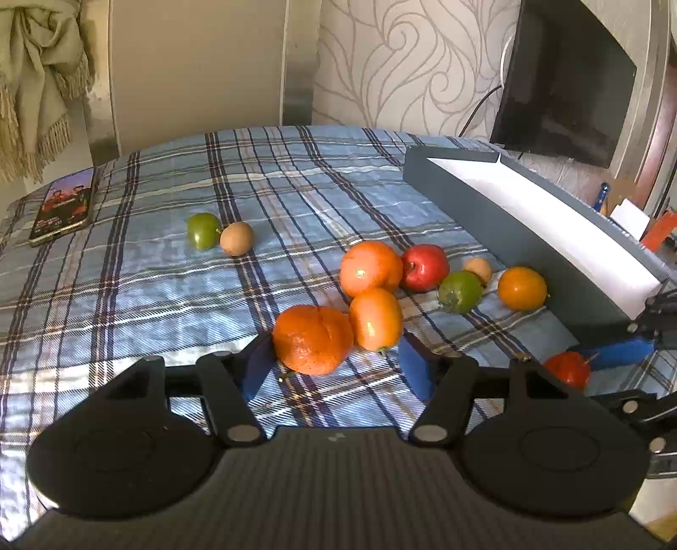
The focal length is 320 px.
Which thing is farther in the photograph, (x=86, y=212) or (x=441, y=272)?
(x=86, y=212)

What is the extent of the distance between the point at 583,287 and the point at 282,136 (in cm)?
37.9

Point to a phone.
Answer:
(64, 205)

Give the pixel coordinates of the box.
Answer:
(472, 210)

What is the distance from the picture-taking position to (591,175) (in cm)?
109.6

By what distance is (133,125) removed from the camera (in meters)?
0.393

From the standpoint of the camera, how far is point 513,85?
0.563 m

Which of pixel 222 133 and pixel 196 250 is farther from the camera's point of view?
pixel 222 133

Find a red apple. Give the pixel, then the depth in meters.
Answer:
[424, 268], 0.194 meters

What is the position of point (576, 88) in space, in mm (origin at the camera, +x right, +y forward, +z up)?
(715, 627, 532)

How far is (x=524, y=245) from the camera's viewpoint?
0.218 m

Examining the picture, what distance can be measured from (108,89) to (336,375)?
51.0 cm

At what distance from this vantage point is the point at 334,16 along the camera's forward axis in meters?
0.441

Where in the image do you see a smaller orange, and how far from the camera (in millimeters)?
[376, 318], 159 millimeters

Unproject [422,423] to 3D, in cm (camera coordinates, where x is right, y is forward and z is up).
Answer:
(1.9, 6.4, -3.6)

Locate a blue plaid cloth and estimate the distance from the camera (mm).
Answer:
[127, 296], 176 mm

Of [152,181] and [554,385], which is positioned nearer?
[554,385]

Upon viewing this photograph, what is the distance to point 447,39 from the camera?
1.748 ft

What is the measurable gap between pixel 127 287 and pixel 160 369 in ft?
0.440

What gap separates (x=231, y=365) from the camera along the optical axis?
0.331 feet

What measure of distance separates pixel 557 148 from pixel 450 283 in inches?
36.37

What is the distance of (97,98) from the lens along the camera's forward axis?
1.077 feet

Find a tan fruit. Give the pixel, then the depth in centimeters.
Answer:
[478,268], 20.9 centimeters
